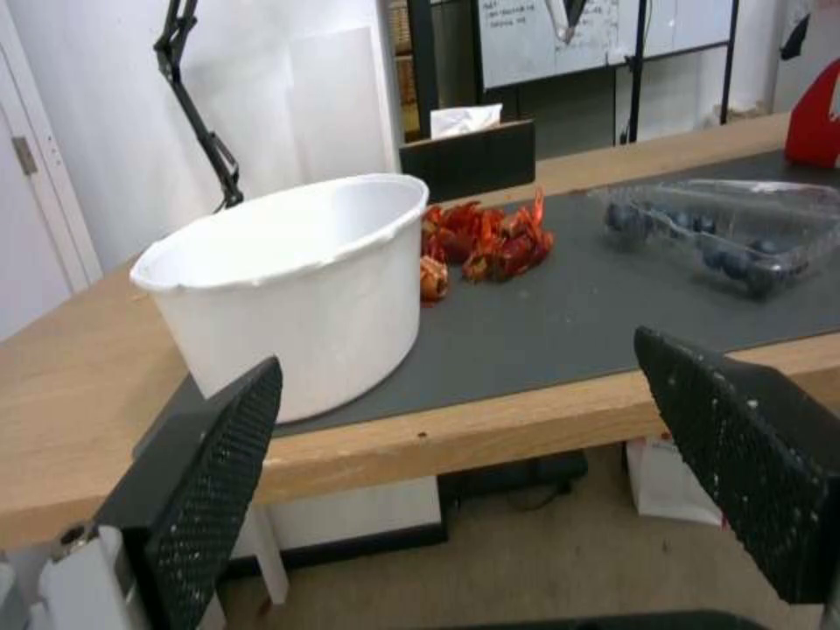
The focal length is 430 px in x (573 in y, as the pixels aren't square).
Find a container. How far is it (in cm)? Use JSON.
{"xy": [328, 303], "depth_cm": 26.6}
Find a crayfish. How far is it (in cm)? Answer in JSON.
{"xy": [494, 246], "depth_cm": 44.4}
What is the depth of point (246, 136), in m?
0.846
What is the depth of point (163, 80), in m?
0.811
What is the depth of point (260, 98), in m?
0.826
